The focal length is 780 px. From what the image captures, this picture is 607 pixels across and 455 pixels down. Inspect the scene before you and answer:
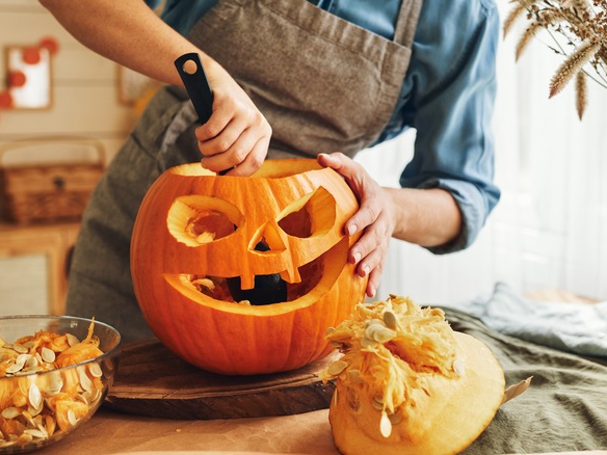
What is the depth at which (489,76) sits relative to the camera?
121cm

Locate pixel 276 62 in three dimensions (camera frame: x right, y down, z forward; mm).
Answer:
(-39, -243, 1144)

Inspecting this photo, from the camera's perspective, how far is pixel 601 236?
2103 mm

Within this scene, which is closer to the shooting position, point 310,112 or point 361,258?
point 361,258

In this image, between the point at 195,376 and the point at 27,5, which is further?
the point at 27,5

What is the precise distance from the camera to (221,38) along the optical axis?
1.15 metres

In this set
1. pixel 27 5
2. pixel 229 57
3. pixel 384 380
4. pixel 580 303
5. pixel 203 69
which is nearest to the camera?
pixel 384 380

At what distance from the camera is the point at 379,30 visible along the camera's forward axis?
1146mm

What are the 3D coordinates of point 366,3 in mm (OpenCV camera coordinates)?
(92, -328, 1138)

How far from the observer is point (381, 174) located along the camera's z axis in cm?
282

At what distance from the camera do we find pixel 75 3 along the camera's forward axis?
0.98 m

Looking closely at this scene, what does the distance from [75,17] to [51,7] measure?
5cm

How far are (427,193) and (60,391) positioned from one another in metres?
0.60

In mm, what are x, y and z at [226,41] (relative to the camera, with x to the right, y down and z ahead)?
(-114, -276, 1143)

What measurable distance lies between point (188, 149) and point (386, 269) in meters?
1.72

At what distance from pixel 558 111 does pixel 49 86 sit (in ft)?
6.63

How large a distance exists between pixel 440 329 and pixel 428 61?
56 centimetres

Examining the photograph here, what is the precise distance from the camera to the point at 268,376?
888 mm

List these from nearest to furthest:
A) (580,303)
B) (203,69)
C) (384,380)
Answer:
(384,380)
(203,69)
(580,303)

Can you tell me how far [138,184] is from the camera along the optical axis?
4.18ft

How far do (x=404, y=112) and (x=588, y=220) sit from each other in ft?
3.52

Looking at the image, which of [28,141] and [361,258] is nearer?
[361,258]

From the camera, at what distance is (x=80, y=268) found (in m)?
1.32
